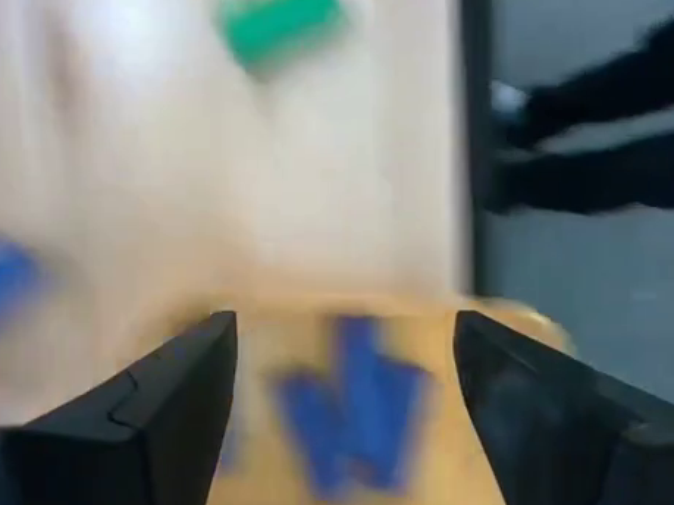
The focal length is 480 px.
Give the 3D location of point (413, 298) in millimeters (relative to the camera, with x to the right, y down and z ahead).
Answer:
(47, 29, 298)

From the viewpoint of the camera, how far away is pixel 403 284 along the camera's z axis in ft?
0.965

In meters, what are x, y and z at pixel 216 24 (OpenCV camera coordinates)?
(-0.063, -0.119, 0.244)

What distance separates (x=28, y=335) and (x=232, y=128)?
0.147m

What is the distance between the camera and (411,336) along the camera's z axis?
29.1 centimetres

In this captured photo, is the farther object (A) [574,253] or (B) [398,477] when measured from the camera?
(A) [574,253]

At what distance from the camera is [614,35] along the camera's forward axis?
1395 mm

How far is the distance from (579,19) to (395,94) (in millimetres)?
1358

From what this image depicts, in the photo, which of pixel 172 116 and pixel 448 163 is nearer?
pixel 172 116

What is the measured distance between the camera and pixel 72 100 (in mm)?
223

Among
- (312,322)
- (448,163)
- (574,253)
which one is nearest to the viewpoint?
(312,322)

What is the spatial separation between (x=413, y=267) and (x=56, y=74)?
219mm

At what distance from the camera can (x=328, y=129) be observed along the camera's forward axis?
269 mm

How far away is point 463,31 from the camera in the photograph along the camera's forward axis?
0.964 ft

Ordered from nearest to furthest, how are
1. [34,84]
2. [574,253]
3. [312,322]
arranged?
[34,84]
[312,322]
[574,253]

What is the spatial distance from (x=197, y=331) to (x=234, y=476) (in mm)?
204

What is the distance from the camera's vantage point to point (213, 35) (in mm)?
244

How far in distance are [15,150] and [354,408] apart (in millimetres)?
220

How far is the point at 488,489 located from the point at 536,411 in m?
0.227

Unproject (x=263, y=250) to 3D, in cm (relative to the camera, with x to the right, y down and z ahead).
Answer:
(-4.1, -0.1, 26.2)

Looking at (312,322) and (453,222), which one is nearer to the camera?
(312,322)

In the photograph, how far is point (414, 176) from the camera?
0.291 metres

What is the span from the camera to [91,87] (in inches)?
8.88
